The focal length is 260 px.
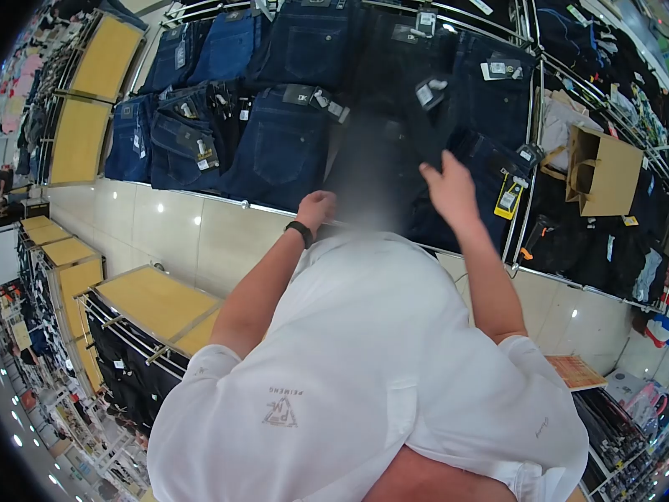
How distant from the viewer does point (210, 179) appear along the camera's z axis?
70.4 cm

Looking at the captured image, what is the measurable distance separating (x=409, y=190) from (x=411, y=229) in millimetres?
125

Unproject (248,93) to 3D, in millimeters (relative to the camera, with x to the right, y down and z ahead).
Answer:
(-309, -537, 733)

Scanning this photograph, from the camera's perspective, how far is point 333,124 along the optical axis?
691mm

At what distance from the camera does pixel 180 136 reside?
617 millimetres

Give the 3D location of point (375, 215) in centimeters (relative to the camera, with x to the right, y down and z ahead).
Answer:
(12.8, -10.9, 78.9)

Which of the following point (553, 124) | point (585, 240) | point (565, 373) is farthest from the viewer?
point (565, 373)

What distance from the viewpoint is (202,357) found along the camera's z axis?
0.265 m

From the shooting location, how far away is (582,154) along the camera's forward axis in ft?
1.536

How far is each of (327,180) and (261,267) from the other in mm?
414

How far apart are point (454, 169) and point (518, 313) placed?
0.266 m

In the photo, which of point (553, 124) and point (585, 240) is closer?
point (553, 124)

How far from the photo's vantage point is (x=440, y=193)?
373mm

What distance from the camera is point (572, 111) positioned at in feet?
1.478

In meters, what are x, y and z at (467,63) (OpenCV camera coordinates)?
(0.343, -0.502, 0.484)

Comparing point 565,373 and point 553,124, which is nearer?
point 553,124

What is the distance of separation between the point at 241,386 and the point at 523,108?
883 mm

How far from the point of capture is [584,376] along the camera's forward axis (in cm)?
95.4

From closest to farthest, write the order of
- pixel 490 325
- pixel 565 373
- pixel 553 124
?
pixel 490 325
pixel 553 124
pixel 565 373

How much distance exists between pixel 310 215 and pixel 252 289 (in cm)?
19.7

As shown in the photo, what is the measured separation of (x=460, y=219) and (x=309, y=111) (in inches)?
18.83

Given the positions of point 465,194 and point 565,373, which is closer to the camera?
point 465,194

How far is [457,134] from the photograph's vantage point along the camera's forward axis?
581 millimetres
